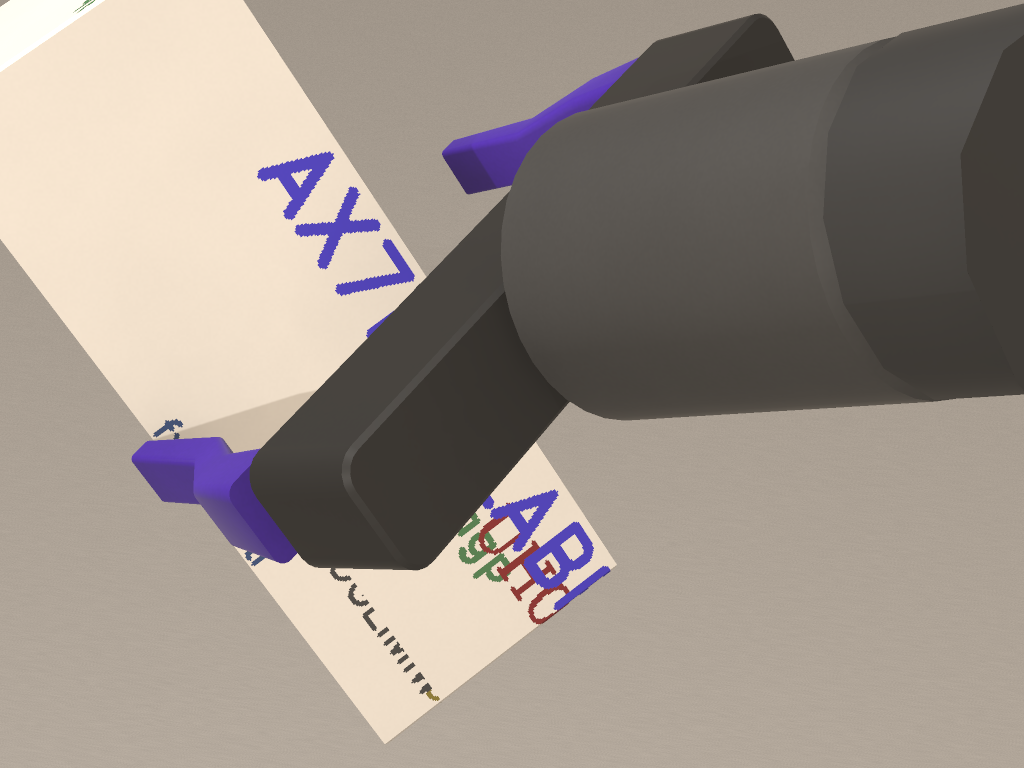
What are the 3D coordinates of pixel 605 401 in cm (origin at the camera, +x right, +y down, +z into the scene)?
(1.6, 0.3, 33.9)

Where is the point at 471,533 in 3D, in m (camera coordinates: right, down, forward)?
(-0.009, 0.033, 0.426)

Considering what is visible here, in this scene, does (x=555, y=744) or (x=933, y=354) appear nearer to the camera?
(x=933, y=354)

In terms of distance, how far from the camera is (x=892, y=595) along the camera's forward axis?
1706 millimetres

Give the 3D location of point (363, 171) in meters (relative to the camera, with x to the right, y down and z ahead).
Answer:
(-0.176, -0.252, 2.291)

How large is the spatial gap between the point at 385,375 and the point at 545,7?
7.685ft

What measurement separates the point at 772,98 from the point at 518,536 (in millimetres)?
158

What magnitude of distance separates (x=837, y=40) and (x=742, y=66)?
2214 mm

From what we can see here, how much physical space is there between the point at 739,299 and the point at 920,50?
46mm

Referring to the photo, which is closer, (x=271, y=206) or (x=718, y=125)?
(x=718, y=125)

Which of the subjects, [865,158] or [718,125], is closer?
[865,158]

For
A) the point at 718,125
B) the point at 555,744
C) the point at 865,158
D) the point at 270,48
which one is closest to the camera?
the point at 865,158

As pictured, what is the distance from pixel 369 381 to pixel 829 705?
132.7 centimetres

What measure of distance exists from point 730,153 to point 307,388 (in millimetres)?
137

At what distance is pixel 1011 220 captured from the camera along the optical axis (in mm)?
246

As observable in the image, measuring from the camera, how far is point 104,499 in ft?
5.995

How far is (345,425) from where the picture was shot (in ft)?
1.071

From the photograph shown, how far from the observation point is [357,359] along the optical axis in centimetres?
34.9

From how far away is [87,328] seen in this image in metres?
0.387

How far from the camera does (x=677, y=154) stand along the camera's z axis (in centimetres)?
30.8

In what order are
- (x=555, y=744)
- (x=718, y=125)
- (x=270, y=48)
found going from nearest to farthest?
(x=718, y=125)
(x=270, y=48)
(x=555, y=744)

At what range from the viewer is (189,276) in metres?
0.391

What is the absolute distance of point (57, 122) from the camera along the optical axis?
37.5cm
